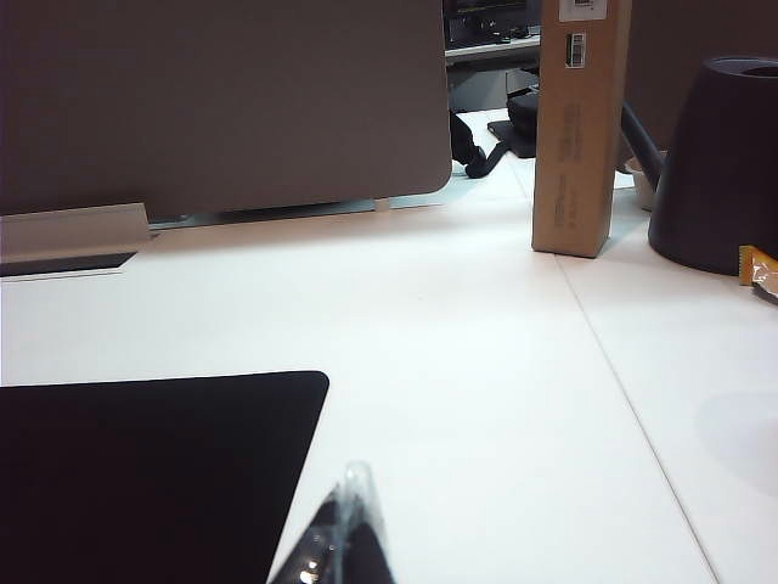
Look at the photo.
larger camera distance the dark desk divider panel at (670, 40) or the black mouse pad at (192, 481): The dark desk divider panel
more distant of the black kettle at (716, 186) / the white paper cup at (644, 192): The white paper cup
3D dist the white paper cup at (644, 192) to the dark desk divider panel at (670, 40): 7 inches
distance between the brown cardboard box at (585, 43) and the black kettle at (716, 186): 7 inches
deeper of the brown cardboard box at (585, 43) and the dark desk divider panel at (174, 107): The dark desk divider panel
